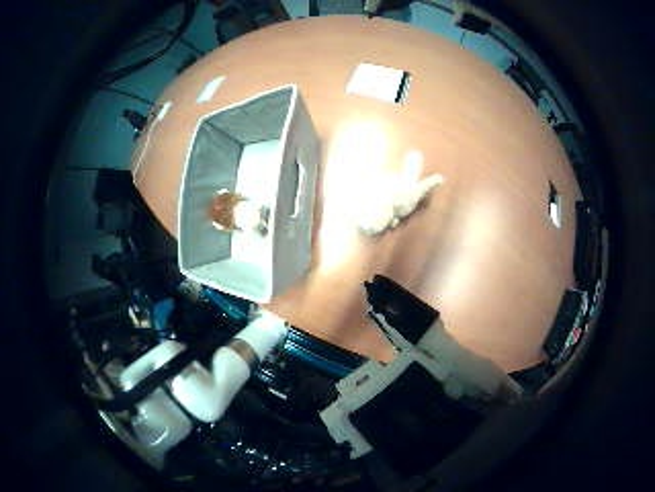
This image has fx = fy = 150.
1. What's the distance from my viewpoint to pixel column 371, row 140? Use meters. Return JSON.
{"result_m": 0.308}
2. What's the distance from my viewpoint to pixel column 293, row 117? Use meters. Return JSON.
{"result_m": 0.183}
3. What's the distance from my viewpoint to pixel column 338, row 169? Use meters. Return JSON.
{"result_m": 0.328}
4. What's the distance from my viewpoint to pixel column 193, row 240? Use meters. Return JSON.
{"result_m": 0.273}
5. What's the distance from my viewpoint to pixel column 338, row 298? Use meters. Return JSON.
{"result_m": 0.343}
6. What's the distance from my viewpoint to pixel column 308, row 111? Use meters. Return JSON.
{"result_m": 0.229}
